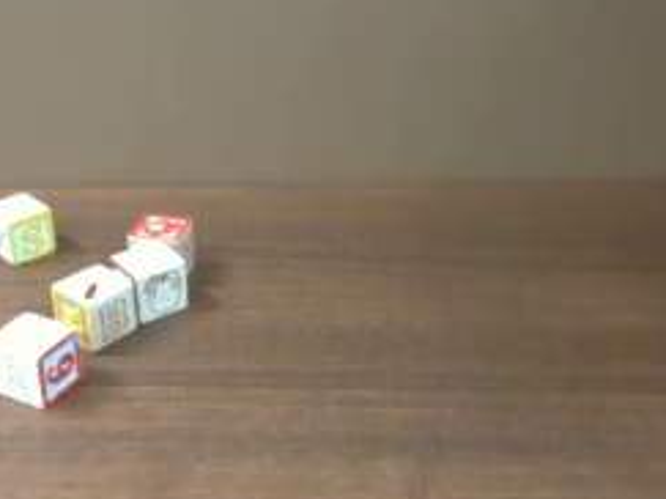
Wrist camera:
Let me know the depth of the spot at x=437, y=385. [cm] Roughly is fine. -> Close to 43 cm.
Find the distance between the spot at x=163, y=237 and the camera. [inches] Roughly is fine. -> It's roughly 19 in from the lens.
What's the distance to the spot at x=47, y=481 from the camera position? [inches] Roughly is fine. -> It's 14 in away.
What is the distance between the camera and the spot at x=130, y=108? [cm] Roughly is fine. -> About 61 cm from the camera.
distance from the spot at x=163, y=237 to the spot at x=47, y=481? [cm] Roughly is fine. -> I get 16 cm.
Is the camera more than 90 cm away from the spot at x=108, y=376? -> No
